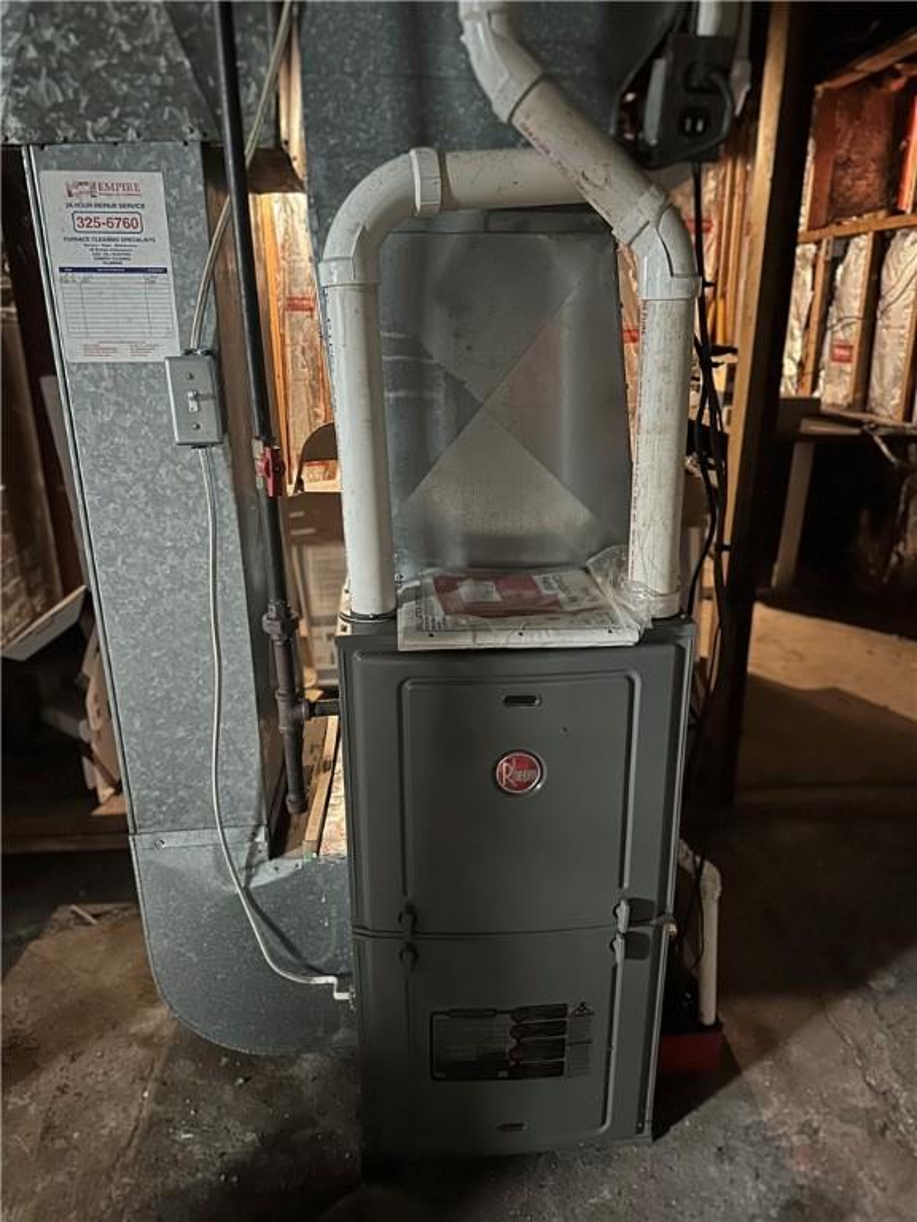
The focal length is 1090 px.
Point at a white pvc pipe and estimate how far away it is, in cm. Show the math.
Location: (360, 323)
Edges: (351, 610), (440, 155)
Size in the image = √((440 − 351)² + (610 − 155)²) = 464 px
Physical size ≈ 56.9 cm
Depth = focal length × physical size / size in the image = 1090 × 56.9 / 464 = 133.7 cm
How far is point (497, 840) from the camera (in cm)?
152.2
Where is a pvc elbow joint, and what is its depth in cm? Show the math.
Location: (379, 215)
Edges: (320, 284), (435, 150)
Size in the image = √((435 − 320)² + (284 − 150)²) = 177 px
Physical size ≈ 21.2 cm
Depth = focal length × physical size / size in the image = 1090 × 21.2 / 177 = 130.6 cm
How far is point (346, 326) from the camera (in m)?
1.345
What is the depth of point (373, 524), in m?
1.423
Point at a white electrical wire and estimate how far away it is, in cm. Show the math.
Location: (217, 732)
Edges: (198, 451), (274, 971)
Size in the image = √((274 − 198)² + (971 − 451)²) = 526 px
Physical size ≈ 85.2 cm
Depth = focal length × physical size / size in the image = 1090 × 85.2 / 526 = 176.6 cm
